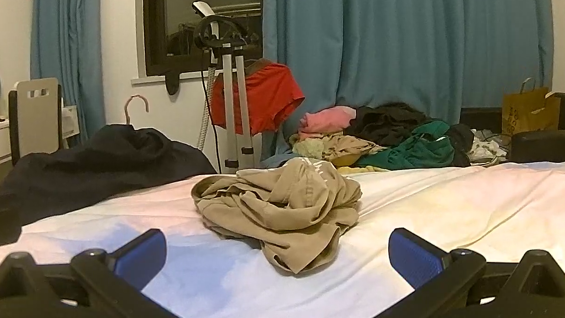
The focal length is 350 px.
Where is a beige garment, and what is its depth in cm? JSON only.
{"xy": [299, 206], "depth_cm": 44.6}
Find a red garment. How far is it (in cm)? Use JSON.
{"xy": [273, 92], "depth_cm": 135.8}
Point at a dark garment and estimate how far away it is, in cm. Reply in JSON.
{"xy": [123, 159], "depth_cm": 63.5}
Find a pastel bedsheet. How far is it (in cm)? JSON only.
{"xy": [221, 288], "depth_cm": 37.8}
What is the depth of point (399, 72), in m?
1.614
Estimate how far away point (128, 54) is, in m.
1.803
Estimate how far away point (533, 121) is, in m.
1.301
